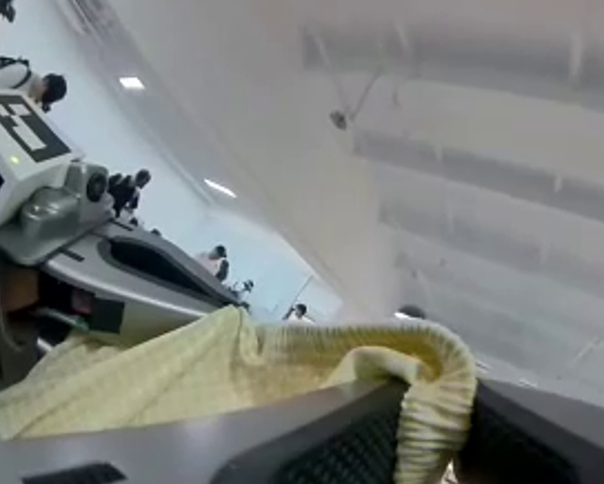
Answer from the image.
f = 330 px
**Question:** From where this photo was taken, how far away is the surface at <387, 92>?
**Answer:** 10.9 feet

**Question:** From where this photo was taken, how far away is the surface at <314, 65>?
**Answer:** 12.1 feet

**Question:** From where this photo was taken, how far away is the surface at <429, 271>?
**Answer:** 19.0 feet

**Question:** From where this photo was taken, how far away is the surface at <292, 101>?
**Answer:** 12.9 feet

